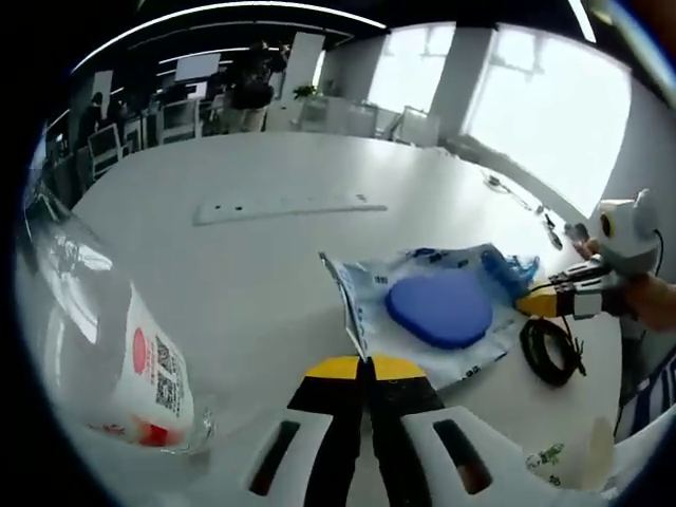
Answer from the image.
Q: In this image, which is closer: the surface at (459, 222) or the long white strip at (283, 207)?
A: The long white strip at (283, 207) is closer to the camera.
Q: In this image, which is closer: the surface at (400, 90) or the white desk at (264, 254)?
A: The white desk at (264, 254) is closer to the camera.
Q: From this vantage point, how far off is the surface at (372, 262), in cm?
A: Somewhere near 17.1 cm.
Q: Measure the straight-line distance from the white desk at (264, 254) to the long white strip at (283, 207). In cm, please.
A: Close to 10.1 cm.
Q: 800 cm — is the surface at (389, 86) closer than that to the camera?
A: yep
